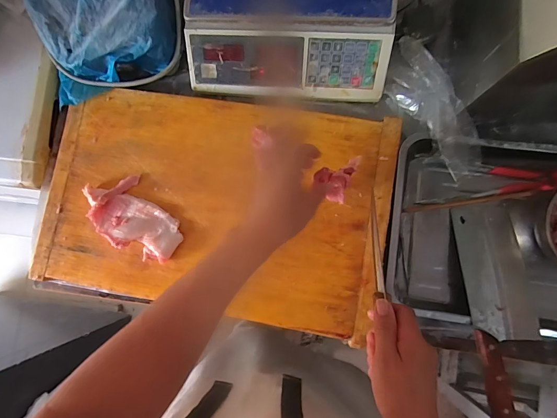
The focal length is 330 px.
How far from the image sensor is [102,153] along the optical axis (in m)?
0.576

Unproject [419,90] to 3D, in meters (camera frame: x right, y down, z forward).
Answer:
(0.219, -0.185, 0.530)

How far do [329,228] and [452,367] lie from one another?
1.071 m

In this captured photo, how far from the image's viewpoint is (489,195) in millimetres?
550

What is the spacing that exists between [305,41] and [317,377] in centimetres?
62.8

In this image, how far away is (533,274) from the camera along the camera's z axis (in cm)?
56.9

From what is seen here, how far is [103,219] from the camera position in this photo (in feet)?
1.800

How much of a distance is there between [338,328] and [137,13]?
579 millimetres

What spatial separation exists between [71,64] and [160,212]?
0.303 metres

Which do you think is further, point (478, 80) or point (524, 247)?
point (524, 247)

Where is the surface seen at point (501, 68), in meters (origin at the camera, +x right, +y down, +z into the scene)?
(0.272, -0.173, 0.422)

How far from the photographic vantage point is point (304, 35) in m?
0.518

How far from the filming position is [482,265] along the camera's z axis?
53.5cm

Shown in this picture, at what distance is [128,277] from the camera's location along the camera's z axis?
1.776 feet

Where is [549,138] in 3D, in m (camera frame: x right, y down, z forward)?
(0.440, -0.114, 0.564)

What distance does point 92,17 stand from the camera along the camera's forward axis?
52.2 cm

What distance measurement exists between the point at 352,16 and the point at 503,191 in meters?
0.362

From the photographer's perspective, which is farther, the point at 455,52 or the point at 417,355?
the point at 455,52

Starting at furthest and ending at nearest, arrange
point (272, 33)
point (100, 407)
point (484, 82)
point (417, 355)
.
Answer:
point (272, 33)
point (484, 82)
point (417, 355)
point (100, 407)

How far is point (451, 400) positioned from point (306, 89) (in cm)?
128.1

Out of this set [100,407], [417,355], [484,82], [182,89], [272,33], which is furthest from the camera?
[182,89]

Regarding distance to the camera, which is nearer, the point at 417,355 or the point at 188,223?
the point at 417,355

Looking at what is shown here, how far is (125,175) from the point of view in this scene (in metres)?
0.572
